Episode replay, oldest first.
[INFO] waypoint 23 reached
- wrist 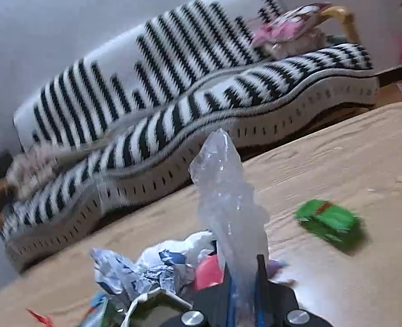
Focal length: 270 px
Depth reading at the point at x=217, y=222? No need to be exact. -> About 120 mm.
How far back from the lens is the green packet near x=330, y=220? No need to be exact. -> About 231 mm.
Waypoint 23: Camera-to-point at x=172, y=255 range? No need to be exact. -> About 227 mm.
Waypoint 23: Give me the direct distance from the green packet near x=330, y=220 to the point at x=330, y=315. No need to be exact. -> About 92 mm.
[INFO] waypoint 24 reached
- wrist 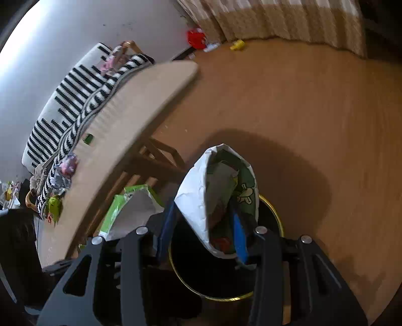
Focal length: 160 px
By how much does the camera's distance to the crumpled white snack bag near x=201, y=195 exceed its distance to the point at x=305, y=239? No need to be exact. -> About 31 mm.
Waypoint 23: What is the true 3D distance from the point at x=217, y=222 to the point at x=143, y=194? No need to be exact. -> About 758 mm.
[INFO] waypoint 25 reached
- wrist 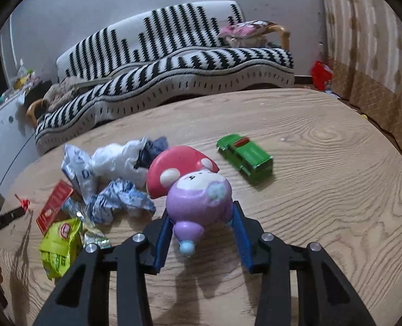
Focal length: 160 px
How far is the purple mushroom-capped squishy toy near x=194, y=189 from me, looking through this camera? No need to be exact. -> About 97 mm.
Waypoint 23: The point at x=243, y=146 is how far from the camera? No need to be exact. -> About 829 mm.
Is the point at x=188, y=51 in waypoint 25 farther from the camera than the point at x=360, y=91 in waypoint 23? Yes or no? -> Yes.
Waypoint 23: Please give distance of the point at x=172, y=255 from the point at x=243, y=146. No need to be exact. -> About 635 mm.
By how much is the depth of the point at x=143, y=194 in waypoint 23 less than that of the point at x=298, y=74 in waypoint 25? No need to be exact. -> 593 mm.
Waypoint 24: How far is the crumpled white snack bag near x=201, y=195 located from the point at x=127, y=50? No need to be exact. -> About 1451 mm.
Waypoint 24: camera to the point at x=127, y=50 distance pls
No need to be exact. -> About 935 mm.
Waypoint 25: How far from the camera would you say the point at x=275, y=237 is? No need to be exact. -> About 74 mm.
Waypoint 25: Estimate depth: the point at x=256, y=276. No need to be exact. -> About 104 mm.
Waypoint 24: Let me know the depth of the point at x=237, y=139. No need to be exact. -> About 716 mm.
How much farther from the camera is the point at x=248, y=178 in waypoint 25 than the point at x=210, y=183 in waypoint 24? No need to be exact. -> 63 mm.
